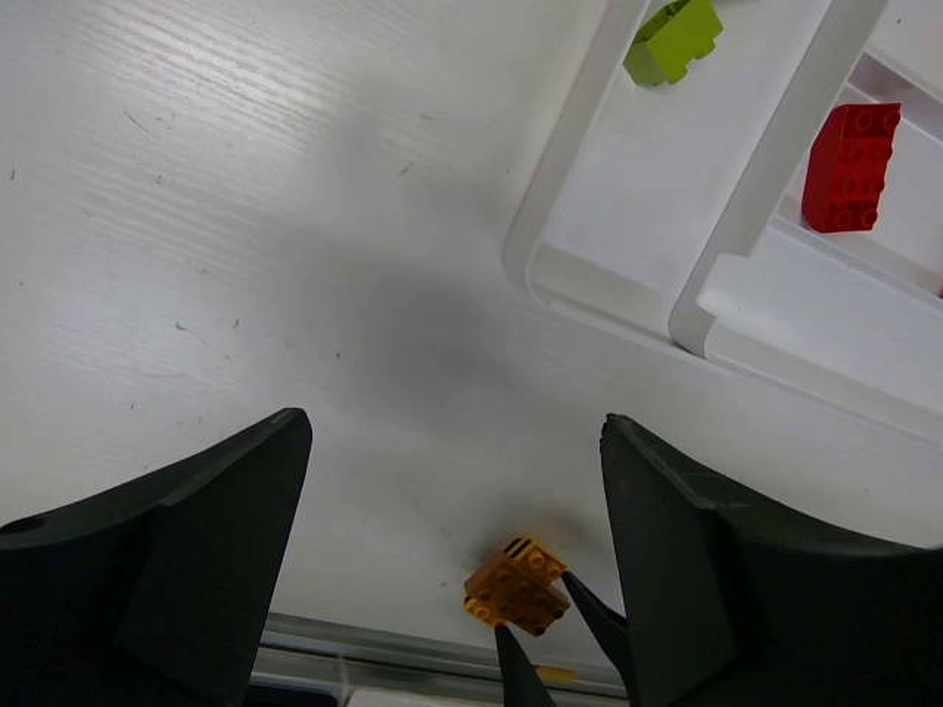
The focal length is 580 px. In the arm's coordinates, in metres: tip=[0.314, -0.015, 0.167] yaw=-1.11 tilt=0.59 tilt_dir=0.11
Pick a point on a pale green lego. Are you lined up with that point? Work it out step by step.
Pale green lego: at (679, 36)
Going straight down, the gripper lands at: (393, 291)
Offset right in the picture ≈ 0.123 m
Offset up in the picture ≈ 0.115 m
Picture right, in the arm's axes = (cos(yaw), sin(yaw)) = (cos(-1.11), sin(-1.11)) = (0.445, -0.896)
Picture up, in the arm's axes = (-sin(yaw), cos(yaw)) = (0.896, 0.445)
Move = offset right * picture right + offset up * picture up = 0.123 * (0.445, -0.896) + 0.115 * (0.896, 0.445) = (0.158, -0.059) m
Goal = tip + move = (0.314, -0.015) + (0.158, -0.059) = (0.472, -0.074) m
Length of the move = sqrt(0.158^2 + (-0.059)^2) = 0.169 m
Lined up (within 0.02 m)? 0.169 >= 0.02, so no
